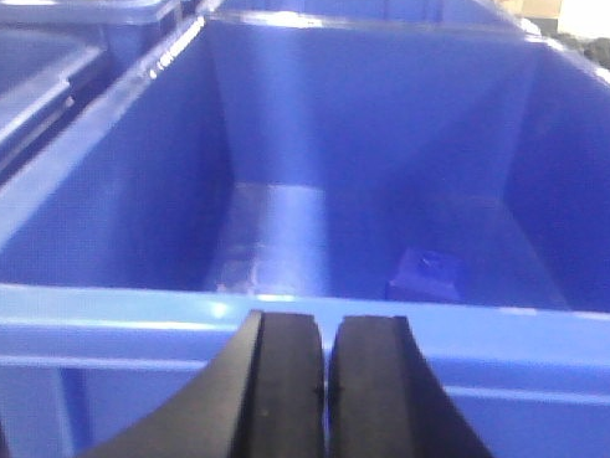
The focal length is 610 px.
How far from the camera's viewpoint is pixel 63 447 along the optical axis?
0.657ft

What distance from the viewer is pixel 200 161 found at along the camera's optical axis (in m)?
0.537

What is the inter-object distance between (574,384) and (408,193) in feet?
1.585

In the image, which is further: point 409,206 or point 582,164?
point 409,206

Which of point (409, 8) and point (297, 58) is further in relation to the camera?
point (409, 8)

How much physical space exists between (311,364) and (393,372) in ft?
0.046

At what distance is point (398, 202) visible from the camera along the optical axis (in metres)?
0.629

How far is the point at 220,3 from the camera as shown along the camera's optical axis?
2.151ft

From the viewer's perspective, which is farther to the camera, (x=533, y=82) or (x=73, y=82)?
(x=533, y=82)

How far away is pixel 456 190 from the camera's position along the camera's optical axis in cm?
64.7

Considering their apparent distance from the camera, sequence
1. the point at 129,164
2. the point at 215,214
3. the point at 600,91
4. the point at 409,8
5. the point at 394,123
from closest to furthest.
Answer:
the point at 129,164
the point at 600,91
the point at 215,214
the point at 394,123
the point at 409,8

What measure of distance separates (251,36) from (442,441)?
55.0 centimetres

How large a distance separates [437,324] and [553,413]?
0.153 ft

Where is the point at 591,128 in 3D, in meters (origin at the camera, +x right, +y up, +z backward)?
(0.220, 0.077, -0.467)

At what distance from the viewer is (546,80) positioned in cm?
56.1

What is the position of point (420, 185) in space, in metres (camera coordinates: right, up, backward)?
(0.123, 0.046, -0.647)

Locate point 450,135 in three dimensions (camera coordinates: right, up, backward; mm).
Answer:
(149, 95, -622)

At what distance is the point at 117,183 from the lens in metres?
0.322

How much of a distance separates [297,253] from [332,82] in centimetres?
18.4

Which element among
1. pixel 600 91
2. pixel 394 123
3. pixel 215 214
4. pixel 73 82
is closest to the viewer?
pixel 73 82

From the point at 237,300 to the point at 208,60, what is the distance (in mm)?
434

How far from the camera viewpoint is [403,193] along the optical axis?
650 mm

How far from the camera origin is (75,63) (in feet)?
1.387
